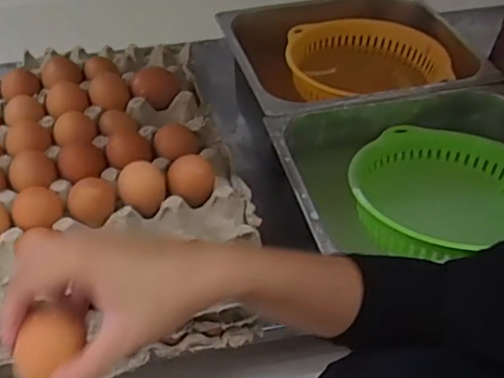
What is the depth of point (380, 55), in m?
0.748
